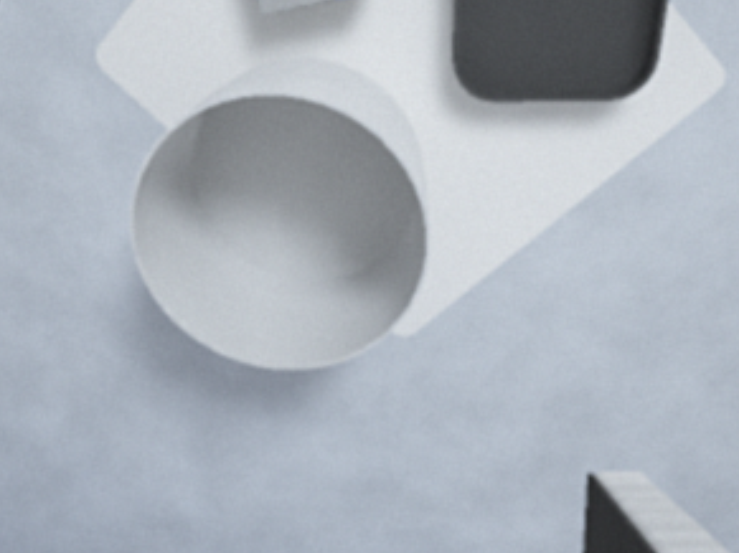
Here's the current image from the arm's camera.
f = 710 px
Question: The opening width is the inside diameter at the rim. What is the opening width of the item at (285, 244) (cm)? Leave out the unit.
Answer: 15.3

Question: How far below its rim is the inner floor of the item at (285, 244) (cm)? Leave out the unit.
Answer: 10.1

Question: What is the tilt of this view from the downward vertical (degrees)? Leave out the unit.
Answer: 27

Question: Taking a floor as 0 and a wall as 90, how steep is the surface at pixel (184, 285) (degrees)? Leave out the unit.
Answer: 89

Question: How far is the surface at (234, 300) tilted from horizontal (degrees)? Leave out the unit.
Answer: 89

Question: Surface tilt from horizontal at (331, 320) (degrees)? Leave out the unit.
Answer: 89

